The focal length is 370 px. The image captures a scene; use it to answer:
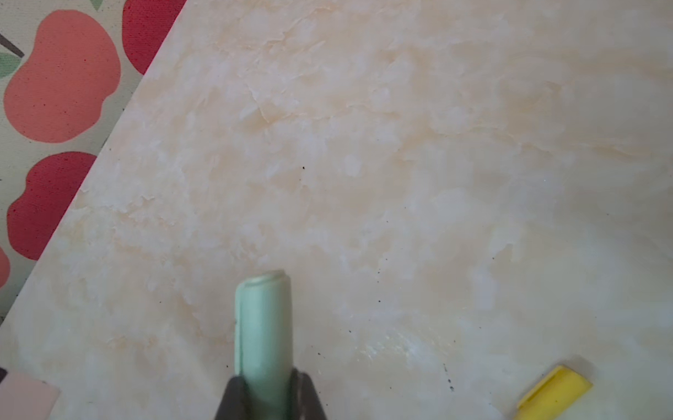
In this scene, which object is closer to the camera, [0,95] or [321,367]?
[321,367]

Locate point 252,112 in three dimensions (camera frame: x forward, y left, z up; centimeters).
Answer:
(38.8, 9.2, 10.0)

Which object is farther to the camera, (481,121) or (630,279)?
(481,121)

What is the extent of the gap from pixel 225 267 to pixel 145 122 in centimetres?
25.6

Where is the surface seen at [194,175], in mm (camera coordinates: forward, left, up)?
(398, 163, 38)

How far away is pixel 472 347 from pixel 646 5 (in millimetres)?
235

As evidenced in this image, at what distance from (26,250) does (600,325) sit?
2.272ft

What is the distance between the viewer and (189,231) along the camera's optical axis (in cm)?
37.6

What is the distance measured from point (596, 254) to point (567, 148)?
0.06 meters

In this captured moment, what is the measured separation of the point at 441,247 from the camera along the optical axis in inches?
10.97

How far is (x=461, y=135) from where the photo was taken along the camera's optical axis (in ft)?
0.97

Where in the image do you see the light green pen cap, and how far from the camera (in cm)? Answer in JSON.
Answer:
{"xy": [263, 321], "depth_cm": 8.9}

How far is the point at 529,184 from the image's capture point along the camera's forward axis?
0.27m

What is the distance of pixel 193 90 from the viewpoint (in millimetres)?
442

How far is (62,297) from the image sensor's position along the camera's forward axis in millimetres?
432

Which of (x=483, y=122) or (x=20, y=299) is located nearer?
(x=483, y=122)

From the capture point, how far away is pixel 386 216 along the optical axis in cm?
30.0

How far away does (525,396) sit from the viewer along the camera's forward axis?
0.24m
